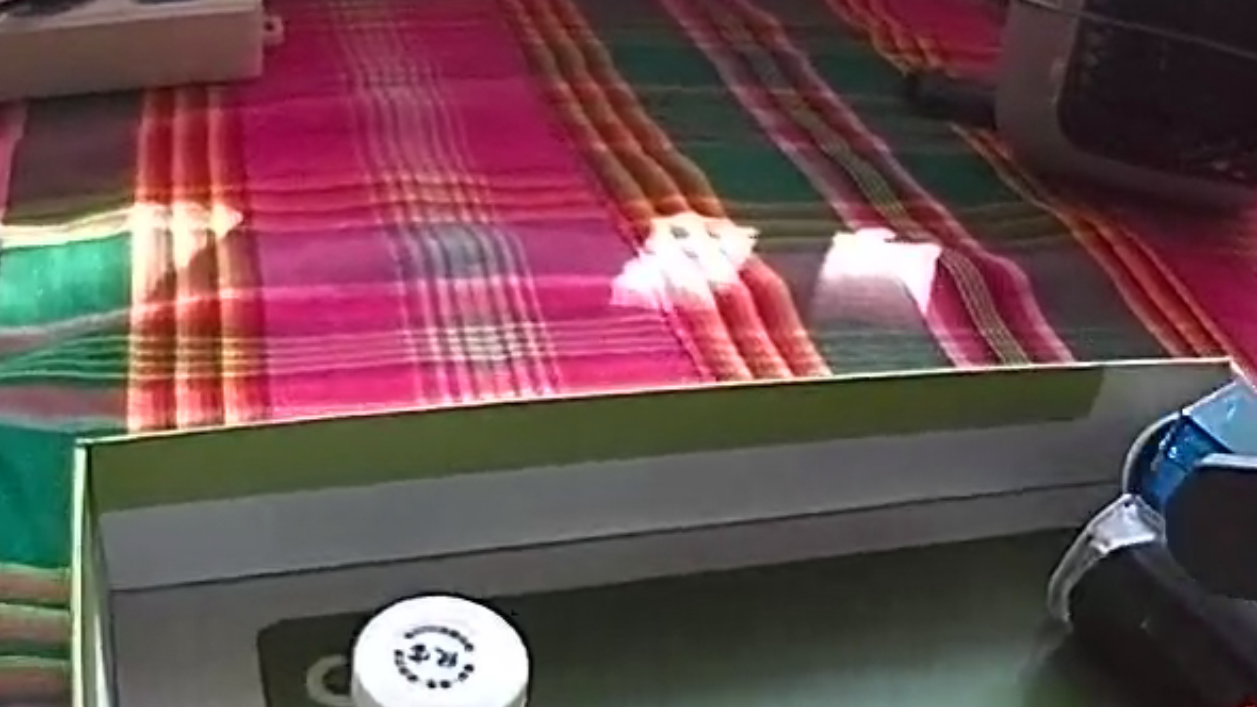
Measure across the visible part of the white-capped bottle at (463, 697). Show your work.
Real size ~ 2.7 cm
Opposite edges: (348, 697), (527, 697)
Size in the image = 527 - 348 = 179 px
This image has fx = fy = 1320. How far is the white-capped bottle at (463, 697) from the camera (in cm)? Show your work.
Depth = focal length * real size / size in the image = 1320 * 2.7 / 179 = 19.9 cm
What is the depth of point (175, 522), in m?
0.218
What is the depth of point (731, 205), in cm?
36.2
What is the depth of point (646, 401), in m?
0.232
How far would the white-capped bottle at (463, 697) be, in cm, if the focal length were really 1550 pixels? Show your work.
Depth = focal length * real size / size in the image = 1550 * 2.7 / 179 = 23.4 cm
